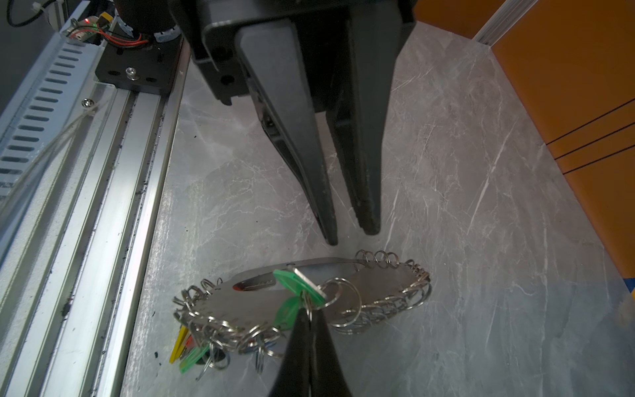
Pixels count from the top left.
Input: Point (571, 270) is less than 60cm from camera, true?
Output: Yes.
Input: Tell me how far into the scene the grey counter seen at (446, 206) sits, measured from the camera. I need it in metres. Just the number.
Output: 0.322
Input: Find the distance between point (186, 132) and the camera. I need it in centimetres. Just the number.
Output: 24.9
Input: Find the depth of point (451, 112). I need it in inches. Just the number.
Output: 16.7
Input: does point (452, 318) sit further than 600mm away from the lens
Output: No.
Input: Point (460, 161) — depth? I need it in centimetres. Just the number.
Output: 37.3
